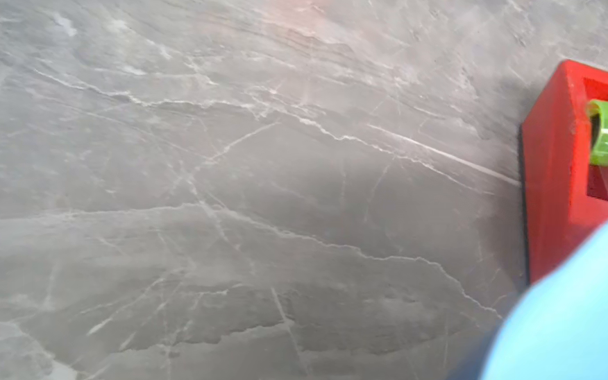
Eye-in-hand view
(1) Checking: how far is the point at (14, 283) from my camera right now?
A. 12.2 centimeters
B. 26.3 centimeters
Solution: B
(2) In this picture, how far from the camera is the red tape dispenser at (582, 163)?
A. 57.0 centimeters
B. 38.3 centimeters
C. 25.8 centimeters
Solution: C
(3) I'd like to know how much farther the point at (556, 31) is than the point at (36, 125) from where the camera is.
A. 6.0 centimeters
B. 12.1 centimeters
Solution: B
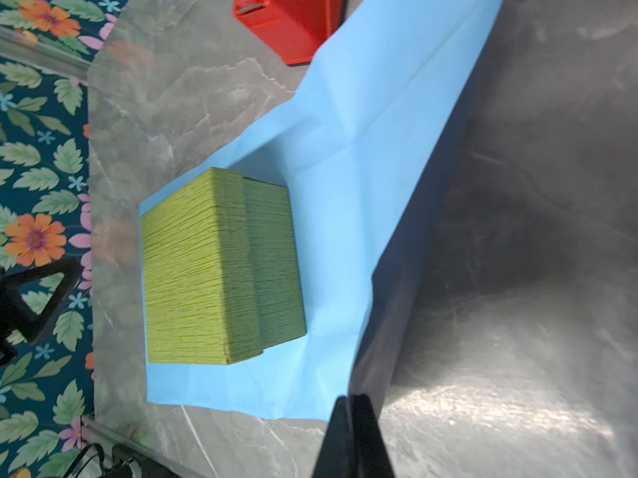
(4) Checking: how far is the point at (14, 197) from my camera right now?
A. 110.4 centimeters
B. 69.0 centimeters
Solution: B
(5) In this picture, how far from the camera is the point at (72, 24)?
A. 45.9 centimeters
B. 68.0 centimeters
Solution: B
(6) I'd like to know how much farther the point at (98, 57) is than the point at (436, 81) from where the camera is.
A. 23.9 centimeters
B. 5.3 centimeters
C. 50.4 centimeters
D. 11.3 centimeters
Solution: C
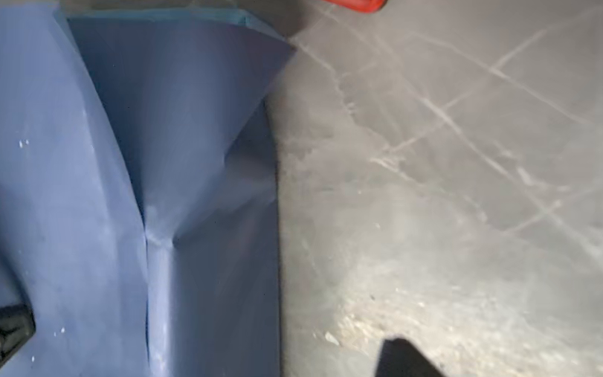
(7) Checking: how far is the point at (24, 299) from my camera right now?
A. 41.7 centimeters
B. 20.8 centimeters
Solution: B
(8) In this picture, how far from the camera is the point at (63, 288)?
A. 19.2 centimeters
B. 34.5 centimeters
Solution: A
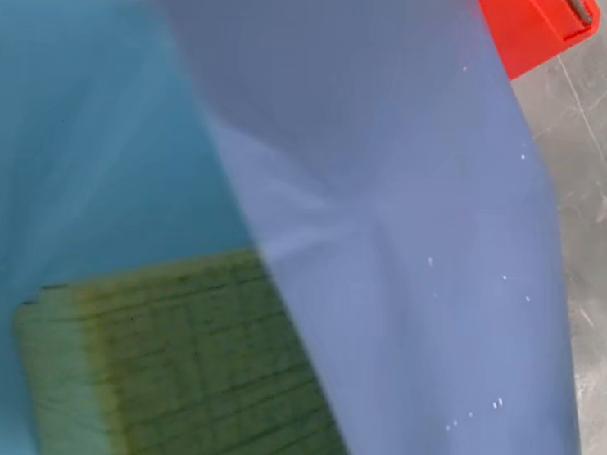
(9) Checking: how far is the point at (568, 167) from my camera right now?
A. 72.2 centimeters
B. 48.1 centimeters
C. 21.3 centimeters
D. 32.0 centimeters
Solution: D
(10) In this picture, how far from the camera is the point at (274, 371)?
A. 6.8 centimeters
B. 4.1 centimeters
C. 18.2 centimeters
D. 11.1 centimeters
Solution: D
